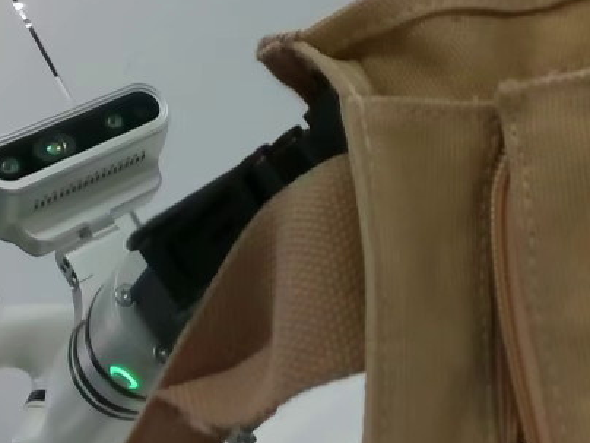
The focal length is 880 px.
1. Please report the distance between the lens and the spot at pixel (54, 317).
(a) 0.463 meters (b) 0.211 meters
a
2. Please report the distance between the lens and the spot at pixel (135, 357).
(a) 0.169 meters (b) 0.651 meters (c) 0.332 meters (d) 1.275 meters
c
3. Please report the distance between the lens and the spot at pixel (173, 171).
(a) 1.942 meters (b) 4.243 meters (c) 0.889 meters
c
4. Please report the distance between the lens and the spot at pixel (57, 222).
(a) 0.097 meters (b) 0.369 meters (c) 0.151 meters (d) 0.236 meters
b
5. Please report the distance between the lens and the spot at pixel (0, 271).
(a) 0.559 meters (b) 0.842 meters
b
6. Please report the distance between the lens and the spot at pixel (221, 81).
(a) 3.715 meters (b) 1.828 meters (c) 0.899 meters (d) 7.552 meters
c
